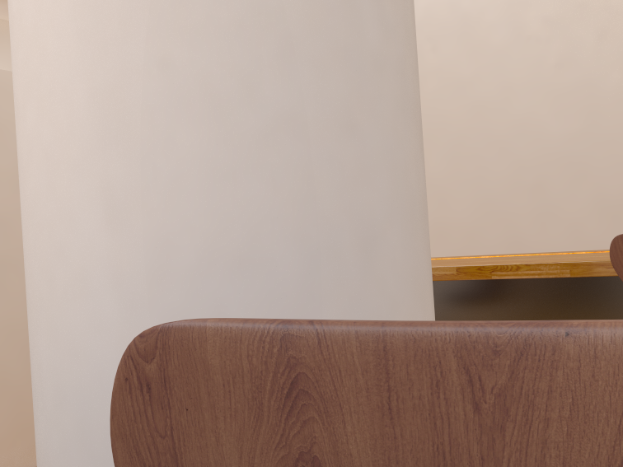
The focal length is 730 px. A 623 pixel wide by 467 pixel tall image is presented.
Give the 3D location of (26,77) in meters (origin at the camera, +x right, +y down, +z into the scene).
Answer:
(-0.26, -0.14, 0.67)

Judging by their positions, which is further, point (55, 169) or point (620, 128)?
point (620, 128)

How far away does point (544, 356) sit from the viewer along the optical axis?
0.32 m

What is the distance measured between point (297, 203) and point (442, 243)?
4612 millimetres

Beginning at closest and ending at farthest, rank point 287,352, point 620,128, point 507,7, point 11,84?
1. point 287,352
2. point 11,84
3. point 620,128
4. point 507,7

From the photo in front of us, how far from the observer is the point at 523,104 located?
4800 mm

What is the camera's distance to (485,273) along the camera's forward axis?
2.38m

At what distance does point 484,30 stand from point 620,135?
114cm

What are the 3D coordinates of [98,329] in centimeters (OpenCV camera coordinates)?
(-18, 8, 61)

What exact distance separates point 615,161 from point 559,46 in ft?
2.69

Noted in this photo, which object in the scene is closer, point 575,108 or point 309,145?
point 309,145

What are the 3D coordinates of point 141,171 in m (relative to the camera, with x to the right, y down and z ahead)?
(-0.14, -0.05, 0.60)

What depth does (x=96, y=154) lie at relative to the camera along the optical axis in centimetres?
61

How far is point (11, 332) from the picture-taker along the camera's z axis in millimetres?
2488

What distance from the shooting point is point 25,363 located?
253 centimetres

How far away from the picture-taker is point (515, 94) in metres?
4.83

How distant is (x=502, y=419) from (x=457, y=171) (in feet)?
15.8

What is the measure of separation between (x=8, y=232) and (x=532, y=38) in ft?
11.8

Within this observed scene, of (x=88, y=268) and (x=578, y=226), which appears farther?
(x=578, y=226)

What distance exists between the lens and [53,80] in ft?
2.07

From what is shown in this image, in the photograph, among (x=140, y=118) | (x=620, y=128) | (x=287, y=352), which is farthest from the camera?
(x=620, y=128)

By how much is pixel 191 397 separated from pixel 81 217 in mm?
261

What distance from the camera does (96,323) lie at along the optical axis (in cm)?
61
